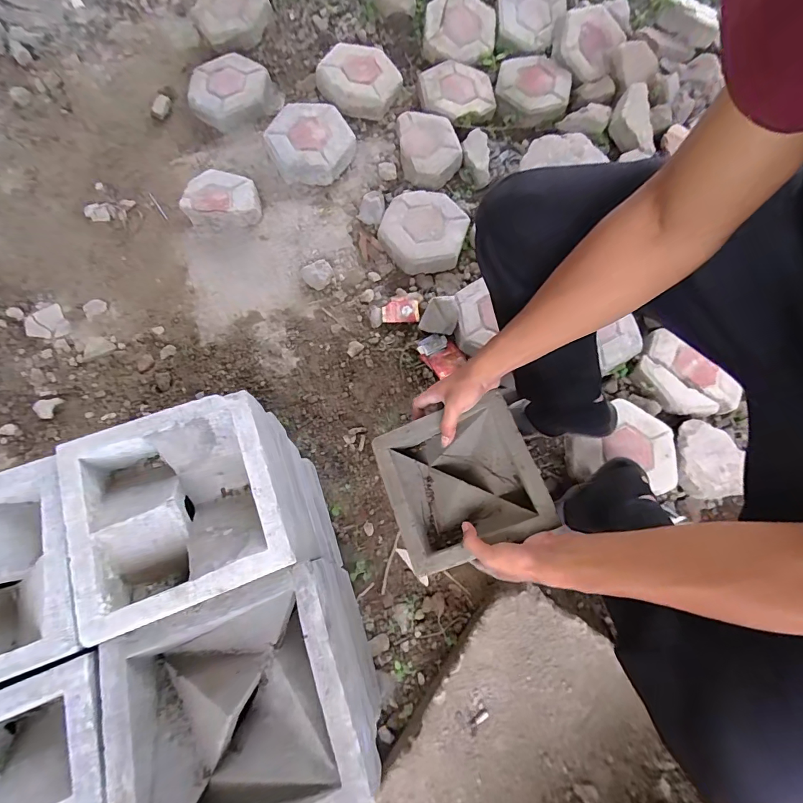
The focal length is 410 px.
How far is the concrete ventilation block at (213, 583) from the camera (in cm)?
43.6
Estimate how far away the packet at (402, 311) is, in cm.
92.7
